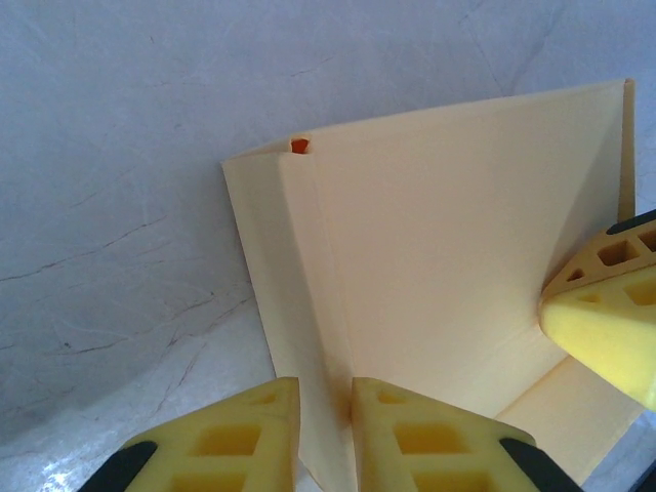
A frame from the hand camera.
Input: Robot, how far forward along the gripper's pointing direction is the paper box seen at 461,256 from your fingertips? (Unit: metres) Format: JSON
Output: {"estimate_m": 0.031}
